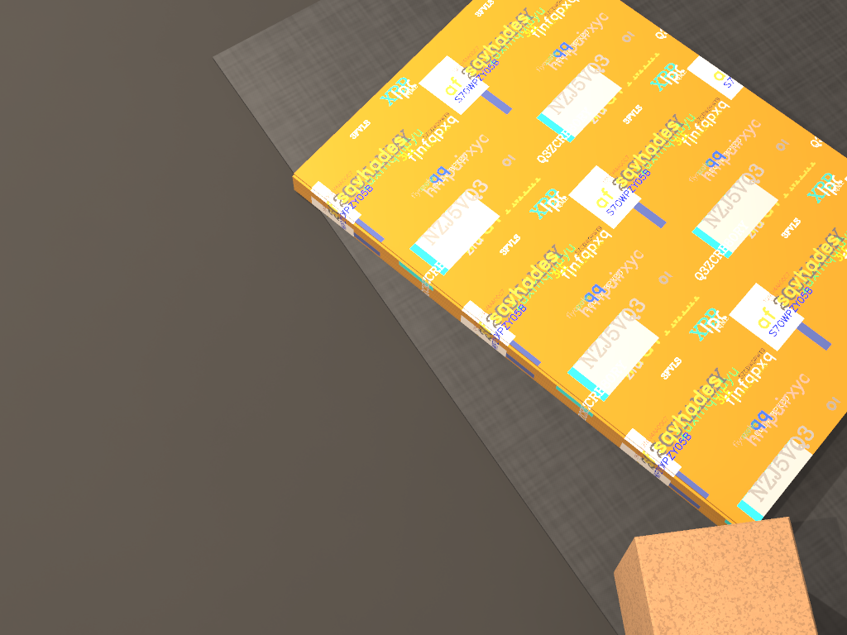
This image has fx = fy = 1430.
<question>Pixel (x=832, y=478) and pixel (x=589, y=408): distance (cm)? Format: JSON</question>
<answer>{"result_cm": 10.0}</answer>
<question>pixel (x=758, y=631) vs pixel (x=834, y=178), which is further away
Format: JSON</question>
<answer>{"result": "pixel (x=834, y=178)"}</answer>
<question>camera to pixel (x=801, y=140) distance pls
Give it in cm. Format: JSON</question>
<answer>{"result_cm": 61.0}</answer>
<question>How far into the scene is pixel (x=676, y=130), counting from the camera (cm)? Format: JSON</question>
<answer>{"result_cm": 61.1}</answer>
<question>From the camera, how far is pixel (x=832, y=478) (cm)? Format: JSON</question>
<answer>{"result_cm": 56.5}</answer>
